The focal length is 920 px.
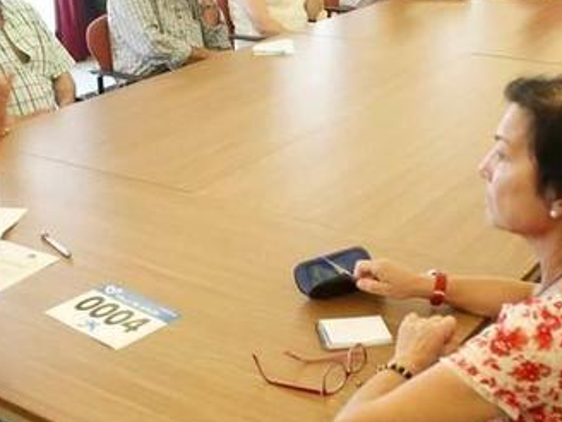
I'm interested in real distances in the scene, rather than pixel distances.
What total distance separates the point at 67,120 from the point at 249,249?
1.14 meters

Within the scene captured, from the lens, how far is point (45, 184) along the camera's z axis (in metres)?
2.26

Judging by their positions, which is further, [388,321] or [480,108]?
[480,108]

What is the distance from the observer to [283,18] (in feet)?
15.1

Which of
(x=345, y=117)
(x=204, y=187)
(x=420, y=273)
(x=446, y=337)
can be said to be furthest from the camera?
(x=345, y=117)

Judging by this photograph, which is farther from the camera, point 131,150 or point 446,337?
point 131,150

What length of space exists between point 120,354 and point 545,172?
725 mm

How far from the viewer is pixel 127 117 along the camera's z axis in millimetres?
2815

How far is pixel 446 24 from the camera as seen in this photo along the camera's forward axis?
4.17 metres

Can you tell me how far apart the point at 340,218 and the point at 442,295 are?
461mm

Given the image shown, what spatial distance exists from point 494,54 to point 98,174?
1869mm

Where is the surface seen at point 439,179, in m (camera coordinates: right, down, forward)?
(0.38, -0.08, 2.22)

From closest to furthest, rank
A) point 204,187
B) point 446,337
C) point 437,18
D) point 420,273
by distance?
point 446,337, point 420,273, point 204,187, point 437,18

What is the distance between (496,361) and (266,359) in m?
0.44

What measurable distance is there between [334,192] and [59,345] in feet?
2.81

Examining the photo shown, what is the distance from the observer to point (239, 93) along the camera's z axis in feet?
10.1

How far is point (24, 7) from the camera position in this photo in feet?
10.9

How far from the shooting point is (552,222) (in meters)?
1.24

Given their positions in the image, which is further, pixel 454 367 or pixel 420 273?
pixel 420 273

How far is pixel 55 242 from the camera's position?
190 centimetres

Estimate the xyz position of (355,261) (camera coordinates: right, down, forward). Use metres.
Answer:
(0.14, 0.09, 1.70)

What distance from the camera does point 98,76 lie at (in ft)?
12.7

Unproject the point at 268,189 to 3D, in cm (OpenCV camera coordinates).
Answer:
(-3, -5, 219)
